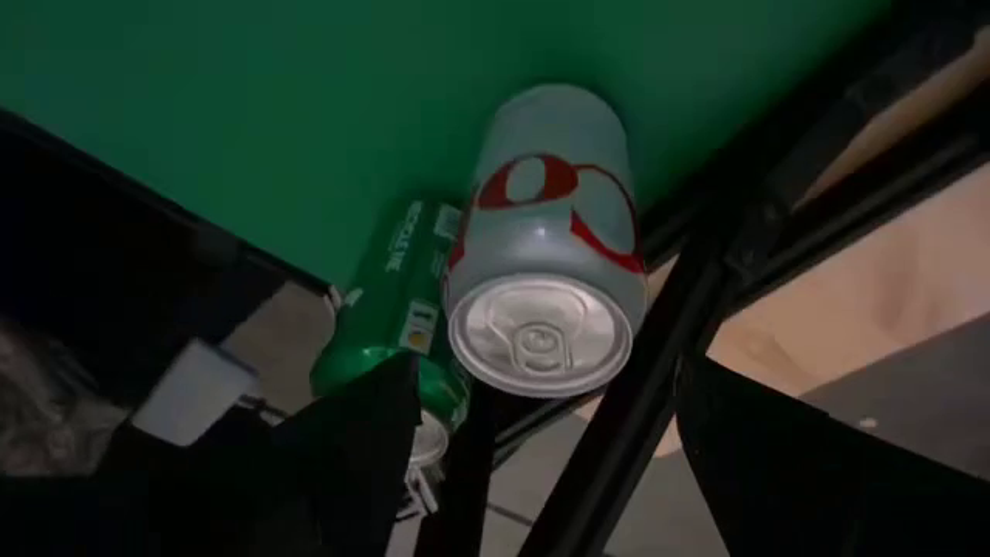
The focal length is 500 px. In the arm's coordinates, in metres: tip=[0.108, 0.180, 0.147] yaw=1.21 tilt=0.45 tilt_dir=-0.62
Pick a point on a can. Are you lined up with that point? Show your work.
Can: at (545, 280)
Where the gripper would land: (559, 206)
Gap right in the picture: about -0.002 m
Gap up in the picture: about -0.011 m
Picture right, in the arm's axes = (cos(yaw), sin(yaw)) = (cos(1.21), sin(1.21)) = (0.353, 0.936)
Picture up, in the arm's axes = (-sin(yaw), cos(yaw)) = (-0.936, 0.353)
Move = gap right * picture right + gap up * picture up = -0.002 * (0.353, 0.936) + (-0.011) * (-0.936, 0.353) = (0.010, -0.006) m
Goal = tip + move = (0.108, 0.180) + (0.010, -0.006) = (0.118, 0.174) m
Distance to move = sqrt(0.010^2 + (-0.006)^2) = 0.012 m
Lined up (within 0.02 m)? 0.012 < 0.02, so yes
